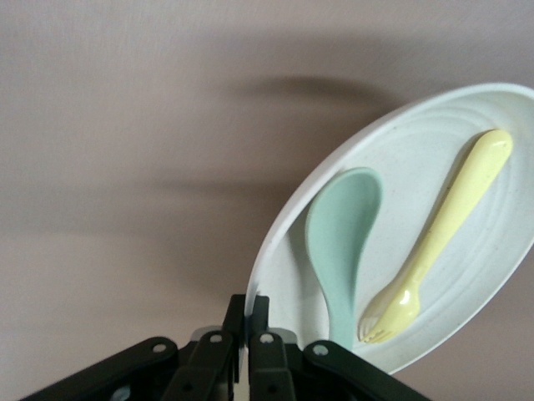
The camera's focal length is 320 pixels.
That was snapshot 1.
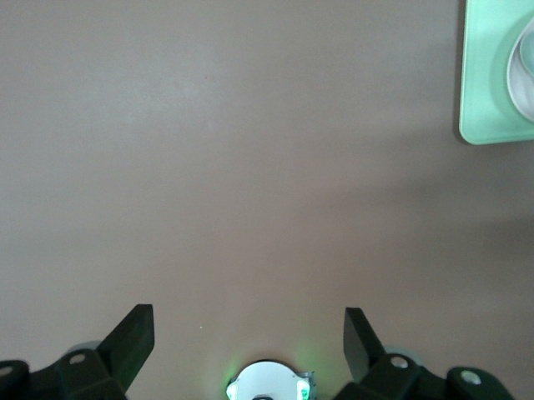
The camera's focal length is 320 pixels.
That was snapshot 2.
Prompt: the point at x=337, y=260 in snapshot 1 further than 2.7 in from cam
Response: Yes

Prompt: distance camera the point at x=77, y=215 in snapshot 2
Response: That's 25 in.

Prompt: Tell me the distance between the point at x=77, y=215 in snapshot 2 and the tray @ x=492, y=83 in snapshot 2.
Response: Estimated: 32 in.

